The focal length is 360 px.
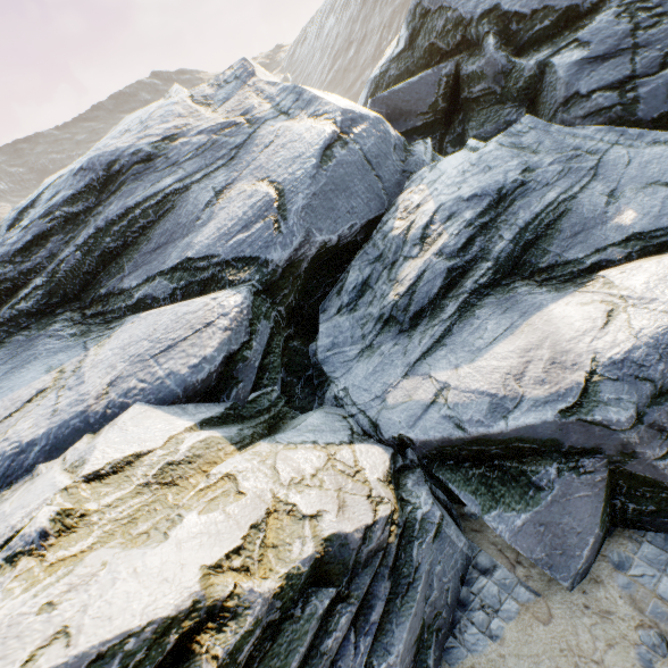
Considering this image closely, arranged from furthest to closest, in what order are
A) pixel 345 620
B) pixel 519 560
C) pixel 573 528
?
pixel 519 560, pixel 573 528, pixel 345 620

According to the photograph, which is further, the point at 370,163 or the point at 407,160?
the point at 407,160

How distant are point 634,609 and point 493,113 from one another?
10.9 metres

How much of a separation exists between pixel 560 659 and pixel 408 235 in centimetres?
596

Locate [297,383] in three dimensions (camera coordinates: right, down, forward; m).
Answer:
(-0.72, 0.96, 7.03)

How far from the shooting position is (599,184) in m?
5.59

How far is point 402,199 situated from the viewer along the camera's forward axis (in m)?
7.78

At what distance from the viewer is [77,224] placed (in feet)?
30.5

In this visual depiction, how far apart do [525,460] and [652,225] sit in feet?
11.5

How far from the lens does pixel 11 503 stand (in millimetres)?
3632

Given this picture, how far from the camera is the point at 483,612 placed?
420 cm

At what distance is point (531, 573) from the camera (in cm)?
434

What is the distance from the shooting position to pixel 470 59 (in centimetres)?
1002

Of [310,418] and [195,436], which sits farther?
[310,418]

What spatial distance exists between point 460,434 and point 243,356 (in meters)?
3.20

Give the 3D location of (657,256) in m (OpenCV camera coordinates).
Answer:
(4.01, -0.97, 4.56)

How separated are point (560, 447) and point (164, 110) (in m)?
13.2

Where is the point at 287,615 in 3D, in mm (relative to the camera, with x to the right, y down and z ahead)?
(-407, 2477, 3199)

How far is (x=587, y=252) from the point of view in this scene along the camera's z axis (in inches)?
199

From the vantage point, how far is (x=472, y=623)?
13.7 feet

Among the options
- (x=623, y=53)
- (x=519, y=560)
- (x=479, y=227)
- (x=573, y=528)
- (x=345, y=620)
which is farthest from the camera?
(x=623, y=53)

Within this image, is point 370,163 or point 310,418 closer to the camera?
point 310,418

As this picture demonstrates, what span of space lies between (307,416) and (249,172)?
5855 mm
